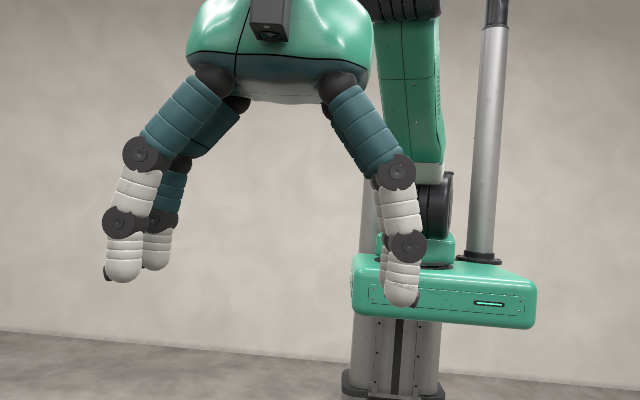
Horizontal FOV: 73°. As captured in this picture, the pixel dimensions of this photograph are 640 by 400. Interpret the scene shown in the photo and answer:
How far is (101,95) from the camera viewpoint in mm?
3195

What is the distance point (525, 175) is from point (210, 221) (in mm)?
2251

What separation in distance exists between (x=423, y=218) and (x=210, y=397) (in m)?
2.153

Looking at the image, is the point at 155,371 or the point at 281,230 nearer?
the point at 155,371

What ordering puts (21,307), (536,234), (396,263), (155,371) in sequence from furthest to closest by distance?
(21,307), (536,234), (155,371), (396,263)

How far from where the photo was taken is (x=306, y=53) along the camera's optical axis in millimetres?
196

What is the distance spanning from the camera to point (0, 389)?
233.4 centimetres

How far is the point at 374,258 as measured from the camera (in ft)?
2.609

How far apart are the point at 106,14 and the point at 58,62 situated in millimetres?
503

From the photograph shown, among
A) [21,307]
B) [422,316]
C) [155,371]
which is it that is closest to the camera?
[422,316]

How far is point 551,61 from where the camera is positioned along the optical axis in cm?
302.2

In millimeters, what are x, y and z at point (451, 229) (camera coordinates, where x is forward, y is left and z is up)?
(3053, -924, -207)

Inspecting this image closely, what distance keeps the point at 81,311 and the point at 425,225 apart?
3.224m

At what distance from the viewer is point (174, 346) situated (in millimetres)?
3155

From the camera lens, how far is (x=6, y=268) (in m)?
3.226

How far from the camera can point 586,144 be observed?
3006 mm

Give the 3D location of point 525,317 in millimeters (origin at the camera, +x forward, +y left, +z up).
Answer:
(670, -317, -181)

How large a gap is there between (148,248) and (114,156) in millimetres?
3283

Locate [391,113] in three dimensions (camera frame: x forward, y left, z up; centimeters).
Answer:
(62.0, -10.2, 12.3)

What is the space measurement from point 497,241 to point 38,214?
3.332m

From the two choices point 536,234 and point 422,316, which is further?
point 536,234

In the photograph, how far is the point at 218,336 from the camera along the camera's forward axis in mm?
3138

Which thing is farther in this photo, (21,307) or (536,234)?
(21,307)
